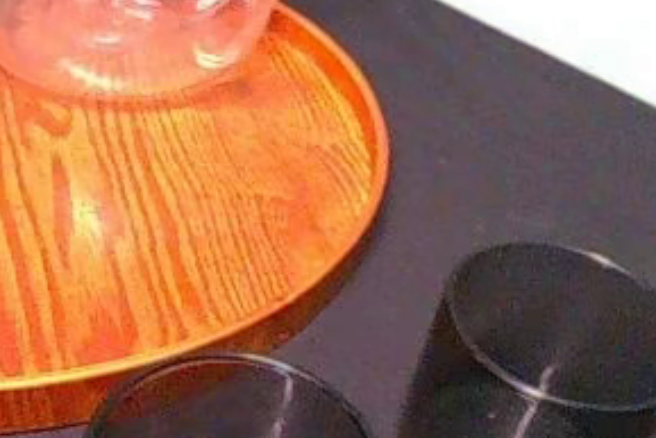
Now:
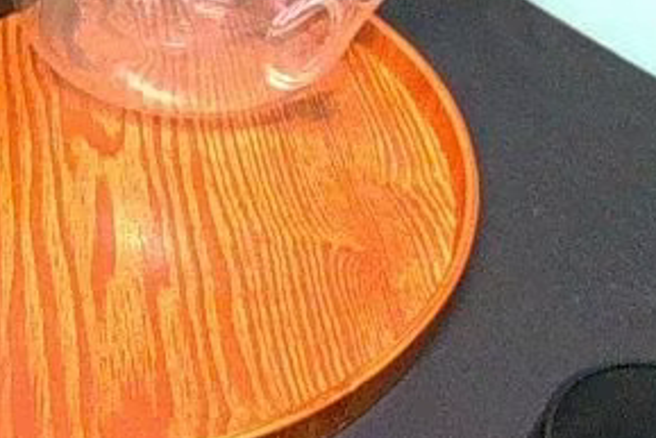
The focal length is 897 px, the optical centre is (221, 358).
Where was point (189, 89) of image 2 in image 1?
[126, 76]
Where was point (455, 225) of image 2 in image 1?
[369, 174]
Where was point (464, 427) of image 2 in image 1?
[388, 331]
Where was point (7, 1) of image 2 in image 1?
out of view
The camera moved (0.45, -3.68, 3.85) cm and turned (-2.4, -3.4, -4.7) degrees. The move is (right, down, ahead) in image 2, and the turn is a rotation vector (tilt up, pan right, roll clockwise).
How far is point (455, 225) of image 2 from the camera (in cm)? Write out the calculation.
Match in image 1: (369, 174)
Lens distortion: small
Without the rotation = (369, 174) rotated by (2.4, 3.4, 4.7) degrees = (442, 147)
Shift in y = 147 - 225 = -78 px
Pixels from centre = 147 - 358 = -211 px
Depth = (focal length * move down - pixels from centre * move ahead) / shift = (897 * (-3.68) - (-211) * 3.85) / (-78) = (-3300.96 - (-812.35)) / (-78) = -2488.61 / (-78) = 31.9 cm
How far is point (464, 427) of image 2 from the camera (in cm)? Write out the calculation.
Match in image 1: (388, 331)
Lens distortion: small
Without the rotation = (388, 331) rotated by (2.4, 3.4, 4.7) degrees = (447, 309)
Shift in y = 309 - 427 = -118 px
Pixels from centre = 309 - 358 = -49 px
Depth = (focal length * move down - pixels from centre * move ahead) / shift = (897 * (-3.68) - (-49) * 3.85) / (-118) = (-3300.96 - (-188.65)) / (-118) = -3112.31 / (-118) = 26.4 cm
